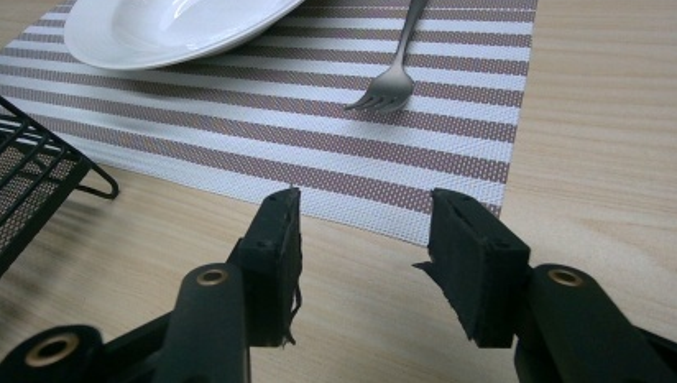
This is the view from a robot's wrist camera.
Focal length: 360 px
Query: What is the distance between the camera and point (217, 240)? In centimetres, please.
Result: 16.7
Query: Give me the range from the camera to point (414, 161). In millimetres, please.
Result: 168
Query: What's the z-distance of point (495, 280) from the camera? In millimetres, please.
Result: 71
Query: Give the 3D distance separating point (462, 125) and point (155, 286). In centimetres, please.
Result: 16.2
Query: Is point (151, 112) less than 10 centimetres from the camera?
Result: no
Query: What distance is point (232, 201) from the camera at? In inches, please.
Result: 7.0
